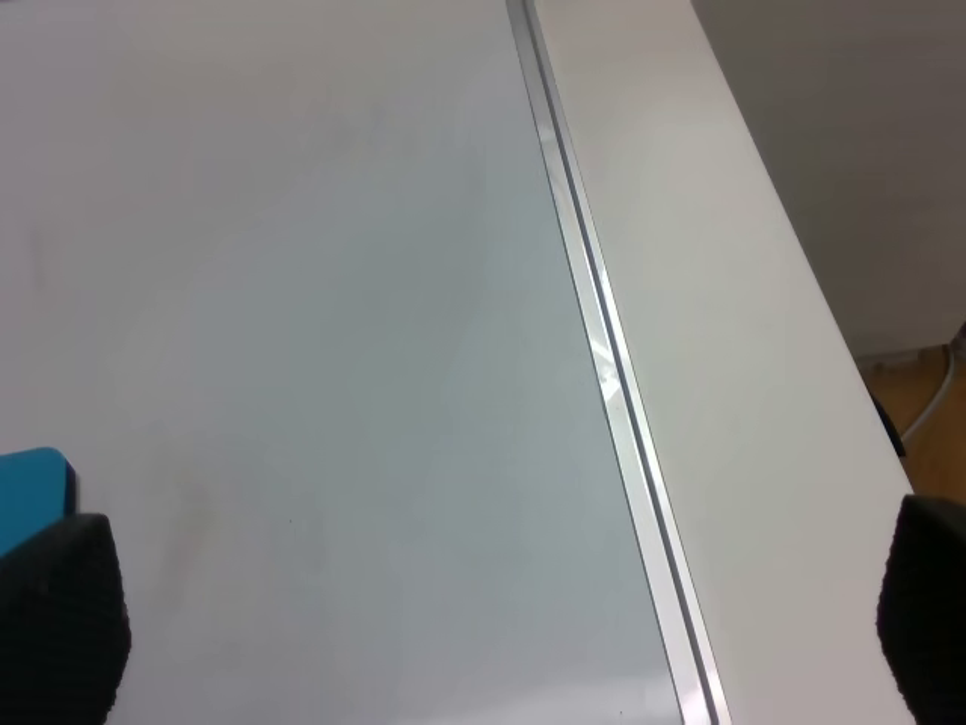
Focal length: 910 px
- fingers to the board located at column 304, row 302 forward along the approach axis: 355 mm.
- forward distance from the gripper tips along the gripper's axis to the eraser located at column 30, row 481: 262 mm.
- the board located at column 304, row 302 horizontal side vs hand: Left.
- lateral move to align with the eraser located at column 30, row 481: 204 mm left.
